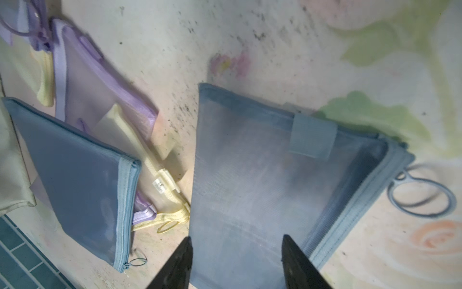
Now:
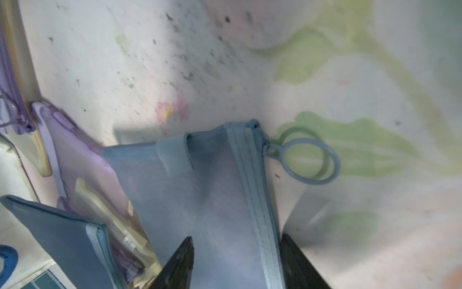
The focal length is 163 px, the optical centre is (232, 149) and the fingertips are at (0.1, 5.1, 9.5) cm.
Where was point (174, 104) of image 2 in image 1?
[235, 59]
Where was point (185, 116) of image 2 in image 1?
[243, 73]
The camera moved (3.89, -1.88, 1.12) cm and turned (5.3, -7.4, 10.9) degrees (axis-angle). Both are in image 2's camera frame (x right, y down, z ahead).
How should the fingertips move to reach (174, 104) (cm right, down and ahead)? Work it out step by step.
In image 1: (235, 59)
Lens distortion: small
Corrected for the turn = (235, 59) rotated by (-5.3, 7.4, -10.9) degrees = (240, 76)
Parallax in x = 240 - 174 = 66 px
Pixels from centre = 240 - 232 = 8 px
Depth = (focal length * move right - pixels from centre * move ahead) / parallax = (163 * 3.89 - 8 * 1.12) / 66 = (634.07 - 8.96) / 66 = 625.11 / 66 = 9.5 cm
Right of the camera = (x - centre x) * depth / focal length = (174 - 232) * 9.5 / 163 = -3.4 cm
Down from the camera = (y - centre y) * depth / focal length = (104 - 149) * 9.5 / 163 = -2.6 cm
Offset = (right, down, depth) - fingertips = (-3.4, -2.6, 9.5) - (0.1, 5.1, 9.5) = (-3.5, -7.7, 0.0) cm
Between the fingers? no
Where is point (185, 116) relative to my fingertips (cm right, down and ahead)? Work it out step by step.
In image 1: (243, 73)
Lens distortion: small
Corrected for the turn = (243, 73) rotated by (-5.3, 7.4, -10.9) degrees = (251, 87)
Parallax in x = 251 - 185 = 66 px
Pixels from centre = 251 - 232 = 19 px
Depth = (focal length * move right - pixels from centre * move ahead) / parallax = (163 * 3.89 - 19 * 1.12) / 66 = (634.07 - 21.28) / 66 = 612.79 / 66 = 9.3 cm
Right of the camera = (x - centre x) * depth / focal length = (185 - 232) * 9.3 / 163 = -2.7 cm
Down from the camera = (y - centre y) * depth / focal length = (116 - 149) * 9.3 / 163 = -1.9 cm
Offset = (right, down, depth) - fingertips = (-2.7, -1.9, 9.3) - (0.1, 5.1, 9.5) = (-2.8, -7.0, -0.2) cm
Between the fingers? no
